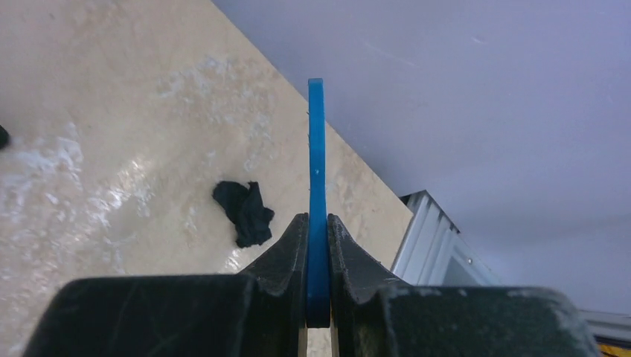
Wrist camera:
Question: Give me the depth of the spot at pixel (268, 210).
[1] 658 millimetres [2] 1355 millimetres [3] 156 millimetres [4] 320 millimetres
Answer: 4

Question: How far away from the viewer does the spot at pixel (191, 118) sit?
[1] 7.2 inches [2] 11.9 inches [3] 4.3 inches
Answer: 2

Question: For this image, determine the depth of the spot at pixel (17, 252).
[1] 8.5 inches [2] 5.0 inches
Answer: 1

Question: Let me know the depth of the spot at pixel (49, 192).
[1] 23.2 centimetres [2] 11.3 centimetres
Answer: 1

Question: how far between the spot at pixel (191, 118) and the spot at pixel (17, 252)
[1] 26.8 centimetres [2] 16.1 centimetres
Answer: 2

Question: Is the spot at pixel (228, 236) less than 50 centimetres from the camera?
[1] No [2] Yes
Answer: 2

